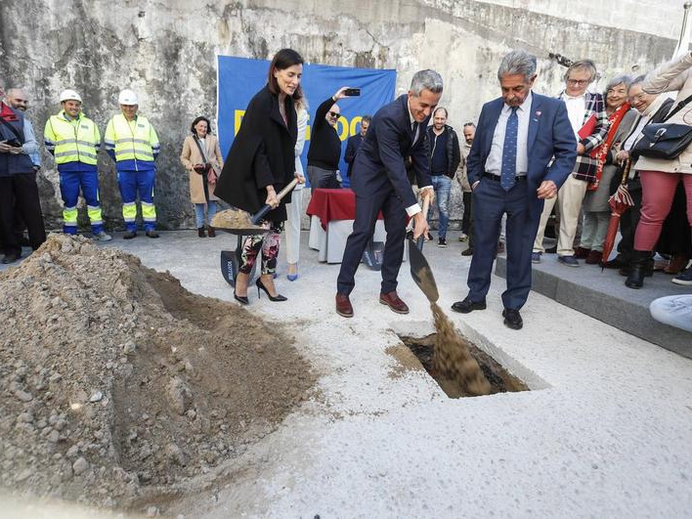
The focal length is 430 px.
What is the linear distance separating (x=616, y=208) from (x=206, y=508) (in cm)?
383

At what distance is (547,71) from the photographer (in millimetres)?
7557

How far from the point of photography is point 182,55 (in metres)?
6.06

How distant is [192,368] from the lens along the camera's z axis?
2.06 metres

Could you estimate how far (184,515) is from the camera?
4.64ft

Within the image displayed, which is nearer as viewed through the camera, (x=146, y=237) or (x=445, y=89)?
(x=146, y=237)

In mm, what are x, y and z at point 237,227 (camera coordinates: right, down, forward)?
(-792, -237, 3179)

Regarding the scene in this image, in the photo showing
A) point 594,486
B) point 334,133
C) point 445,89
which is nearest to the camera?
point 594,486

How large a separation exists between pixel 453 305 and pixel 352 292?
0.90 metres

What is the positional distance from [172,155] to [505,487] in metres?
6.13

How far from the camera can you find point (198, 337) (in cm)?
232

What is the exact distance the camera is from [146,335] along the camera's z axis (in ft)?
7.12

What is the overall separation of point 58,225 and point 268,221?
13.9ft

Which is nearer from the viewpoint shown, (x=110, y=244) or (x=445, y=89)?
(x=110, y=244)

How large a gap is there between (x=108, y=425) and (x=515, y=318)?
2.58 meters

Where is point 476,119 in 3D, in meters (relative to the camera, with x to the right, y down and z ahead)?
(2.24, -2.39, 7.36)

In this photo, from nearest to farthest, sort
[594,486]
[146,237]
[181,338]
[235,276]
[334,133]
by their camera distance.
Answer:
1. [594,486]
2. [181,338]
3. [235,276]
4. [334,133]
5. [146,237]

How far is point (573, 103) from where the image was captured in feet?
12.9

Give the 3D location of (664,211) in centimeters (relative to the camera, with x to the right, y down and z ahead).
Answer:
(228, -34, 307)

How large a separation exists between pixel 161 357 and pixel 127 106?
4.45 metres

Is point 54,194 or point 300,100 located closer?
point 300,100

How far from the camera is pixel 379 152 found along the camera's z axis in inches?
121

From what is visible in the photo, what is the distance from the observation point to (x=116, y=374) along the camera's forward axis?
6.12ft
